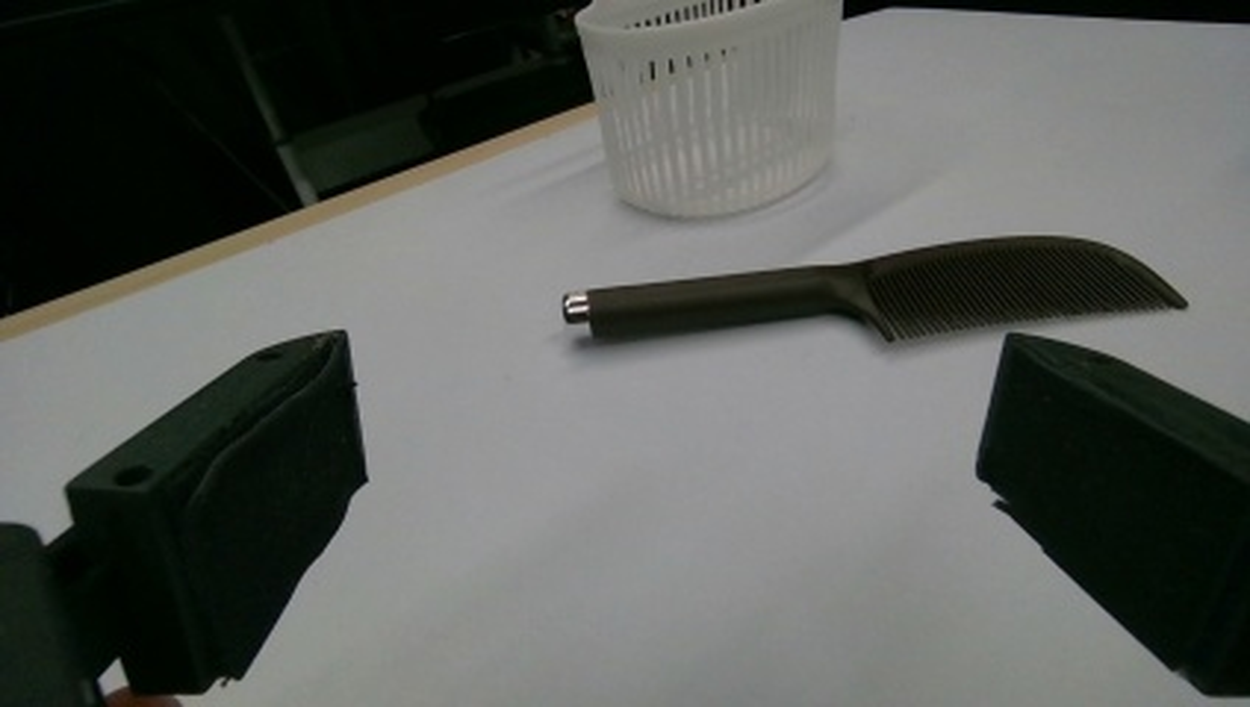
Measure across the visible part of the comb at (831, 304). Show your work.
Actual span ≈ 20.9 cm
Opposite edges: (593, 334), (1146, 265)
Span in pixels = sqrt((1146 - 593)^2 + (334 - 265)^2) = 557 px
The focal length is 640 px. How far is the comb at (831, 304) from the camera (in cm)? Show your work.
Distance = focal length * actual span / span in pixels = 640 * 20.9 / 557 = 24.0 cm
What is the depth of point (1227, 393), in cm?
18.8
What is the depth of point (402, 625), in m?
0.17
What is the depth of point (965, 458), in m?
0.18
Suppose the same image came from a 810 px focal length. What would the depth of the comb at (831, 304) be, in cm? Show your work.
Distance = focal length * actual span / span in pixels = 810 * 20.9 / 557 = 30.4 cm
